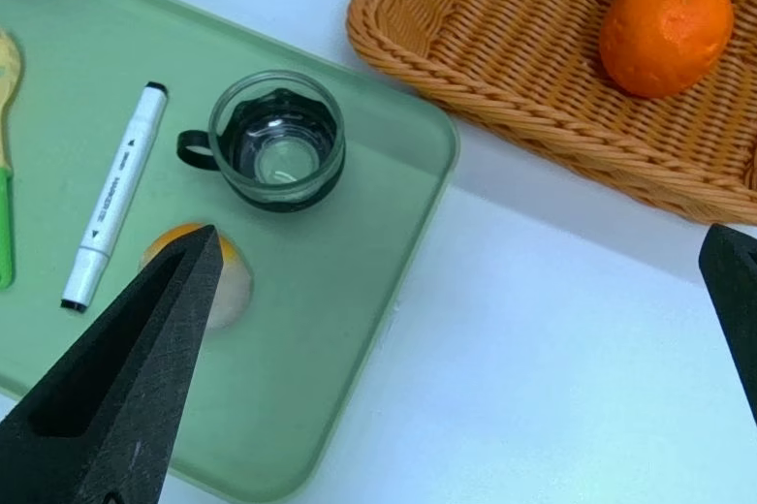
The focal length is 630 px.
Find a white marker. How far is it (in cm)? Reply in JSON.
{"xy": [100, 237], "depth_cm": 36.9}
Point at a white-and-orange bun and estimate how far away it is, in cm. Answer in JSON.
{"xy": [237, 294], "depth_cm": 35.5}
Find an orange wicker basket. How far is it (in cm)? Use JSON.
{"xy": [754, 150], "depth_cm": 40.9}
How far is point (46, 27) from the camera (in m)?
0.42
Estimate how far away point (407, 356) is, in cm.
37.4
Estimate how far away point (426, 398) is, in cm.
36.8
